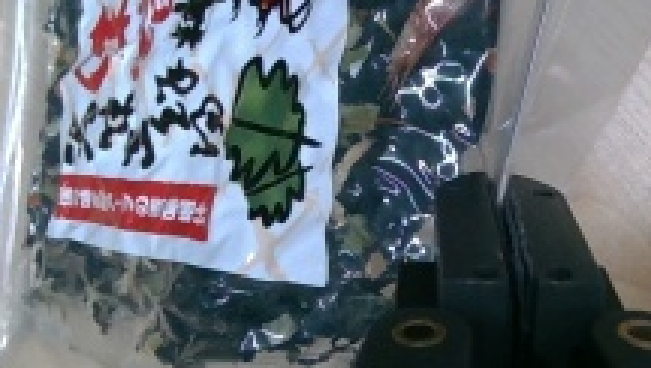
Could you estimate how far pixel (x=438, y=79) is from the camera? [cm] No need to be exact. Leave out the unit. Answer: 15
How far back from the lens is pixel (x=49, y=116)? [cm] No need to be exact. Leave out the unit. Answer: 24
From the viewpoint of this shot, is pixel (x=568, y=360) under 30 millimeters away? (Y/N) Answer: N.
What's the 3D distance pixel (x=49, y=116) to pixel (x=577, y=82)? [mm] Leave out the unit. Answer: 181
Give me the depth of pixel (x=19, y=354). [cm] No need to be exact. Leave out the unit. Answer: 24
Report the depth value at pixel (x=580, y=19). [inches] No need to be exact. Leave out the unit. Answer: 9
